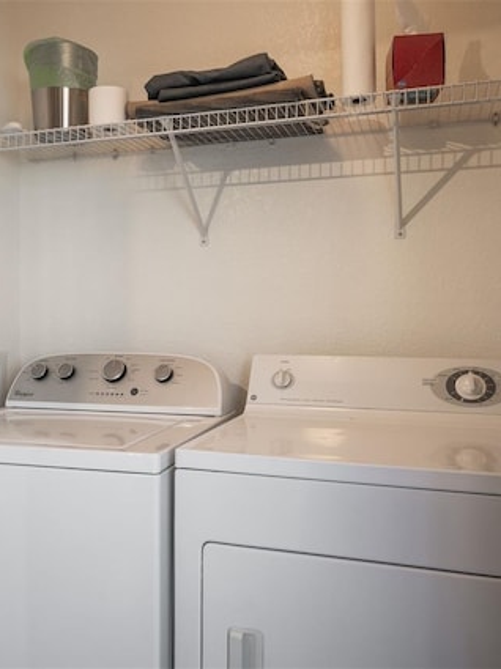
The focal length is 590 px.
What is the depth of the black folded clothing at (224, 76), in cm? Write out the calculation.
Edge pixels: (146, 93), (279, 66)
Real size ≈ 36.2 cm
Apparent size = √((279 - 146)² + (93 - 66)²) = 136 px
Distance = focal length × real size / apparent size = 590 × 36.2 / 136 = 157.0 cm
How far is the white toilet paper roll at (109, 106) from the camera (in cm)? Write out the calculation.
Edge pixels: (109, 85), (109, 126)
Real size ≈ 12.0 cm
Apparent size = 126 - 85 = 41 px
Distance = focal length × real size / apparent size = 590 × 12.0 / 41 = 172.7 cm
